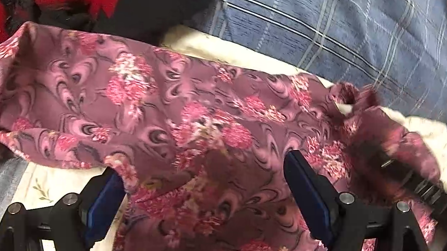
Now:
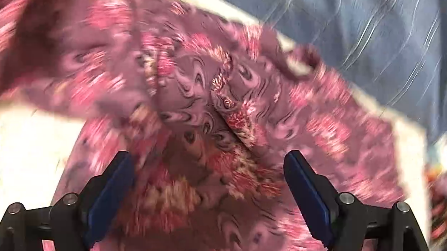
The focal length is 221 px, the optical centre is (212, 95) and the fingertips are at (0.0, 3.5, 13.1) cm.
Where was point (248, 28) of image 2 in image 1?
[295, 80]
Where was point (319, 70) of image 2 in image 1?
[358, 107]
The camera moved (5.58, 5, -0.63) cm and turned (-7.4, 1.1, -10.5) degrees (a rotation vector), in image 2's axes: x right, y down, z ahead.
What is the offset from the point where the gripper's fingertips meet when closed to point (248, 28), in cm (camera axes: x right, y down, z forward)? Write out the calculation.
Match in image 1: (295, 80)
Lens distortion: small
Corrected for the turn = (295, 80) rotated by (7.4, -1.1, 10.5) degrees = (295, 67)
Parallax in x = 295 - 248 = 47 px
Pixels from centre = 295 - 212 = 83 px
Depth = (focal length * move right - pixels from centre * move ahead) / parallax = (221 * 5.58 - 83 * (-0.63)) / 47 = (1233.18 - (-52.29)) / 47 = 1285.47 / 47 = 27.4 cm
Right of the camera ≈ 4.6 cm
Down from the camera ≈ -8.7 cm
Offset = (right, down, depth) - fingertips = (4.6, -8.7, 27.4) - (0.0, 3.5, 13.1) = (4.6, -12.2, 14.3) cm
Would the fingertips close on that exact spot? no
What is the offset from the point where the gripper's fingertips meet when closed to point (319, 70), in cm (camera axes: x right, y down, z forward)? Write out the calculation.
Match in image 1: (358, 107)
Lens distortion: too large to triangulate
Depth ≈ 28.2 cm
Right of the camera ≈ 14.9 cm
Down from the camera ≈ -3.4 cm
Offset = (right, down, depth) - fingertips = (14.9, -3.4, 28.2) - (0.0, 3.5, 13.1) = (14.9, -6.9, 15.1) cm
Would the fingertips close on that exact spot? no
